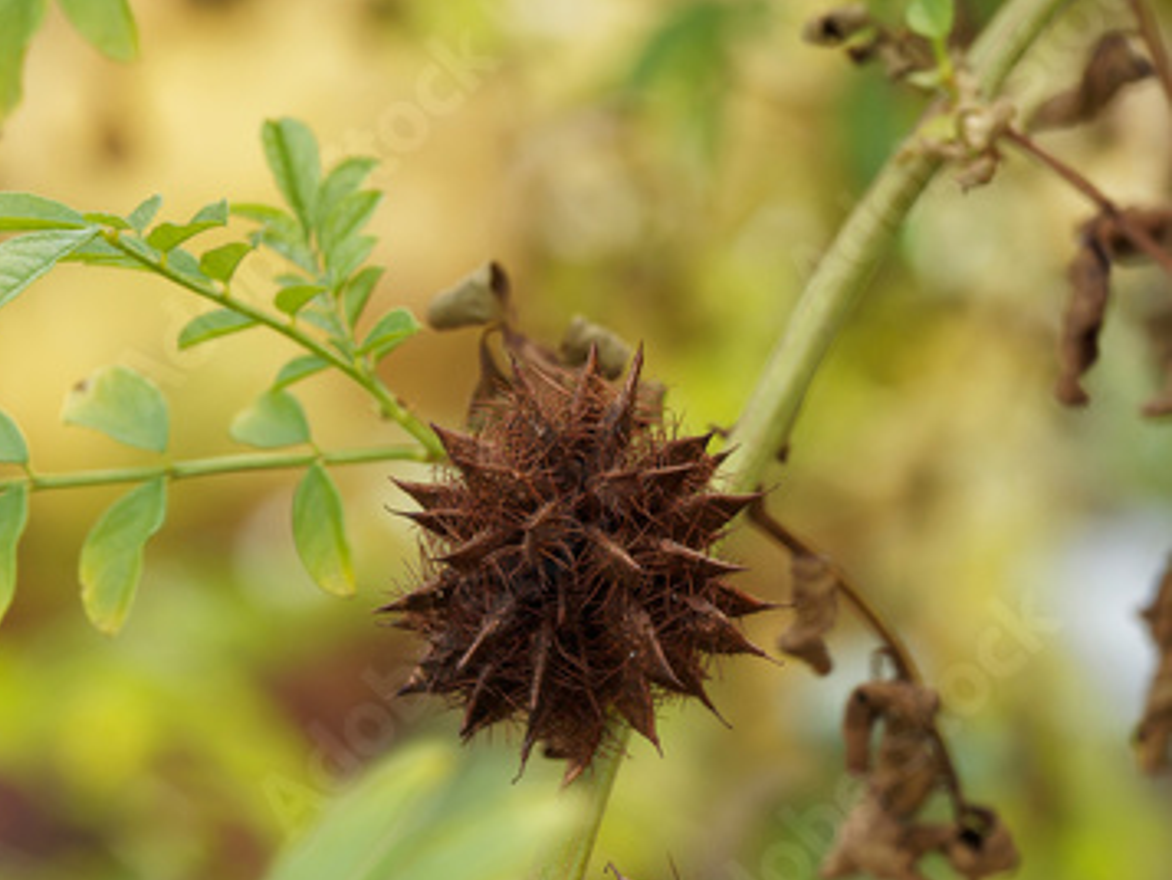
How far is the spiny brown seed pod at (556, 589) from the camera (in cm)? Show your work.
Endpoints: (585, 361), (585, 769)
Real size ≈ 3.2 cm
Size in pixels = 769 - 361 = 408 px
Focal length ≈ 6240 px
Depth = focal length * real size / size in pixels = 6240 * 3.2 / 408 = 48.9 cm
